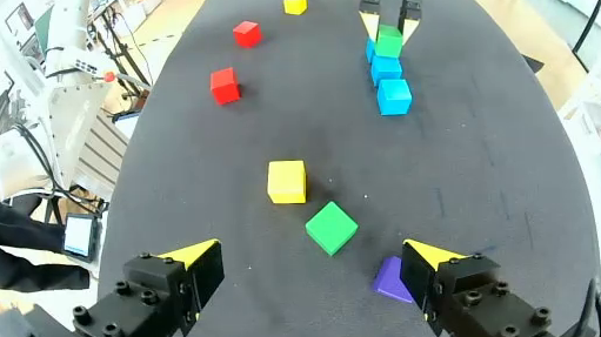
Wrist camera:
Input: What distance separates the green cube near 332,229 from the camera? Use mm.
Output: ~186 millimetres.
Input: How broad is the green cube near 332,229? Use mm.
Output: ~31 millimetres.
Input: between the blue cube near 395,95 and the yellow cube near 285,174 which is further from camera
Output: The blue cube.
